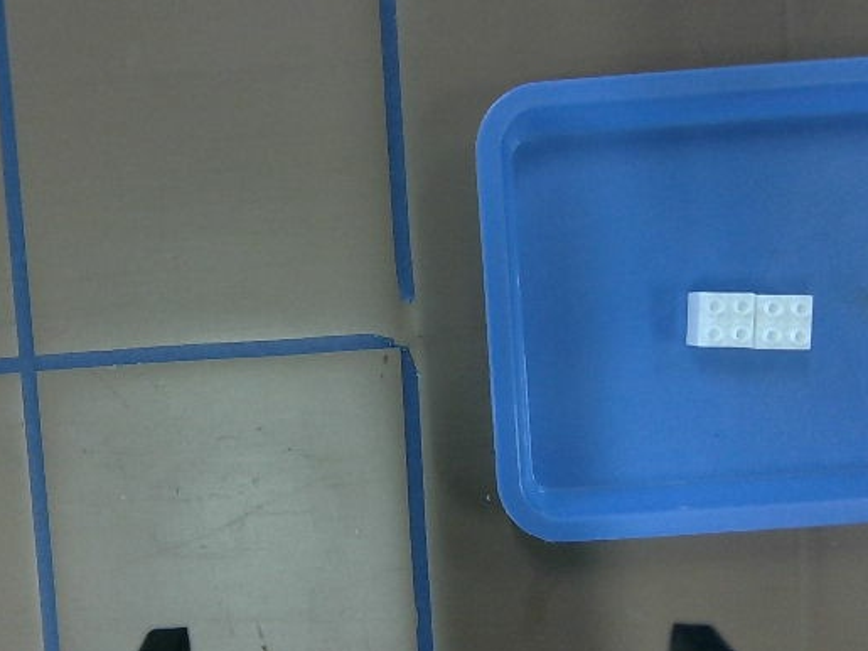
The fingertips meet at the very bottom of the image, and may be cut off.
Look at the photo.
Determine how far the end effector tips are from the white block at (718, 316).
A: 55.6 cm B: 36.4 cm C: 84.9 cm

B

